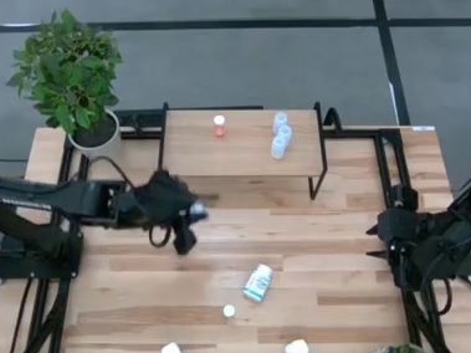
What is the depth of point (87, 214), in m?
0.673
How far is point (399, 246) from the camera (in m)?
0.607
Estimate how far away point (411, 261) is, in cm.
66.0
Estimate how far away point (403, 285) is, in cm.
63.3
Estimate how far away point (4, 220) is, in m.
0.792
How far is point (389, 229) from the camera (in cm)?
62.0
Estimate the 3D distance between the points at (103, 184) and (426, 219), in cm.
54.5
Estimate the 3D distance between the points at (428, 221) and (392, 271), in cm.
10.0
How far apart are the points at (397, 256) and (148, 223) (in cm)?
44.6
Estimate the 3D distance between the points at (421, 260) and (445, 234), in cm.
5.0
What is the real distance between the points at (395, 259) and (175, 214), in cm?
40.3
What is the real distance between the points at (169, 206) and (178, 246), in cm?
8.2
